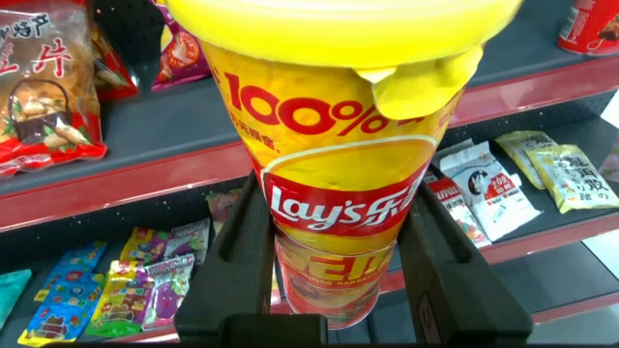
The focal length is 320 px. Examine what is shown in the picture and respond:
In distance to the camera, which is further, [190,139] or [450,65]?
[190,139]

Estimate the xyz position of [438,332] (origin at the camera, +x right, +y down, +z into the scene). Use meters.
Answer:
(0.029, 0.034, 0.071)

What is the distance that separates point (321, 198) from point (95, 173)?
36.9 centimetres

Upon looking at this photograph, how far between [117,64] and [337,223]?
0.519 meters

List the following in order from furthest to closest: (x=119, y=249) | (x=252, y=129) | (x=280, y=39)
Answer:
1. (x=119, y=249)
2. (x=252, y=129)
3. (x=280, y=39)

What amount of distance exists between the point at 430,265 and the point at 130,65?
1.799ft

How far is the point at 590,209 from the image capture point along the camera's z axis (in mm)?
702

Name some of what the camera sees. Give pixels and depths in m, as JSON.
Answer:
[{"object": "yellow chip can", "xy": [338, 126], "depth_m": 0.055}]

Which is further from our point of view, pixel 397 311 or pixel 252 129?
pixel 397 311

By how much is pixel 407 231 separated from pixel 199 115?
35.7 centimetres

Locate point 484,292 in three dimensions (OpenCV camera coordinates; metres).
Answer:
(0.038, 0.025, 0.068)

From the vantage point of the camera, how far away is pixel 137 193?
1.161ft

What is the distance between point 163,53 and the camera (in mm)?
451

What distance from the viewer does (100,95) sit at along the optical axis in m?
0.464

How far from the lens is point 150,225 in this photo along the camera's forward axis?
832mm

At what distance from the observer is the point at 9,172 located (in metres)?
0.361

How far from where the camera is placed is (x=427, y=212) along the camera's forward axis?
0.304ft

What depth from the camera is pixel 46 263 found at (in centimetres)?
79.4
